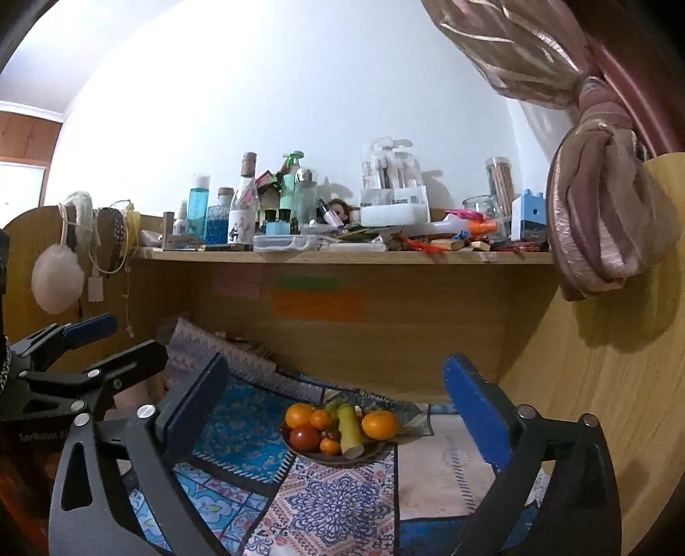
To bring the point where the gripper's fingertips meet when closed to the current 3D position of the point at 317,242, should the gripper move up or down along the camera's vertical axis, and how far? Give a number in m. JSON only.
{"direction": "up", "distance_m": 0.090}

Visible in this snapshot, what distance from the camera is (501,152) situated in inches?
17.90

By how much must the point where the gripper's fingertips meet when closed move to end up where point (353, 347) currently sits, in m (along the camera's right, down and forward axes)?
(0.040, 0.100, 0.428)

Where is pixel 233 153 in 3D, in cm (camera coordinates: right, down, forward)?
(-26.9, -34.4, 60.2)

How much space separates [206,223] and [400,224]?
1.059ft

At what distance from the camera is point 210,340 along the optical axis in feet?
1.515

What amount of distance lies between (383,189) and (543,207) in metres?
0.287

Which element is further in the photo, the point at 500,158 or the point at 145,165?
the point at 145,165

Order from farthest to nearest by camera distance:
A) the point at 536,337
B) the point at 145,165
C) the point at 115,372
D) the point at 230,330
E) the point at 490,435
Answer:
the point at 145,165 > the point at 230,330 > the point at 536,337 > the point at 115,372 > the point at 490,435

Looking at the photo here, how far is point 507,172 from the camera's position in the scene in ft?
1.258

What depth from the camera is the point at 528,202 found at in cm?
30.7

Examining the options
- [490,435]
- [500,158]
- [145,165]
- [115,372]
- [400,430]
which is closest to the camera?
[490,435]

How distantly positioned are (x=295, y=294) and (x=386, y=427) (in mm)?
335

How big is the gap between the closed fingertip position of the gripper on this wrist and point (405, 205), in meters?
0.265

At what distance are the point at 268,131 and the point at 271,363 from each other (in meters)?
0.555

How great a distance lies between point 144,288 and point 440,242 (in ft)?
1.932

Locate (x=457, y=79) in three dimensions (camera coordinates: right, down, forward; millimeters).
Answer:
(300, -501, 453)

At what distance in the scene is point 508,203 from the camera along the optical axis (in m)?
0.384

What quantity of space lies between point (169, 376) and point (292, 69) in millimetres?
825

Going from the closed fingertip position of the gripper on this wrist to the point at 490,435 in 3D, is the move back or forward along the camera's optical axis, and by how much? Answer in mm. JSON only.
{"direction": "back", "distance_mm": 64}

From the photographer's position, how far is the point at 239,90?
583 mm

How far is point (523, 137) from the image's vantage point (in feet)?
1.316

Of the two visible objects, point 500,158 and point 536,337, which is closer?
point 536,337

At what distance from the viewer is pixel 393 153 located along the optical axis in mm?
454

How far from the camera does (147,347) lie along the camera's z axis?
113 millimetres

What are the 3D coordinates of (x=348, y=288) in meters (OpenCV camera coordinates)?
(0.029, 0.011, 0.548)
